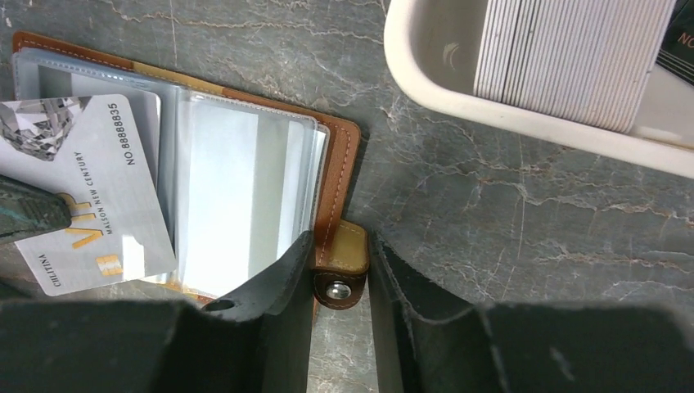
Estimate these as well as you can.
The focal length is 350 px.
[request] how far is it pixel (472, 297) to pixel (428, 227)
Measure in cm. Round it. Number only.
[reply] 4
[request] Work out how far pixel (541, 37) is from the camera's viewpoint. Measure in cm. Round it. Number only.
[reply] 7
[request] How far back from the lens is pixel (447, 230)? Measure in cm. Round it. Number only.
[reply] 15
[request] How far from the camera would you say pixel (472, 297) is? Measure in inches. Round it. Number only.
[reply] 6
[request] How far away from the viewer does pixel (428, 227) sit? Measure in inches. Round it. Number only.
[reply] 6
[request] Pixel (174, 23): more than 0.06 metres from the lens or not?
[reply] yes
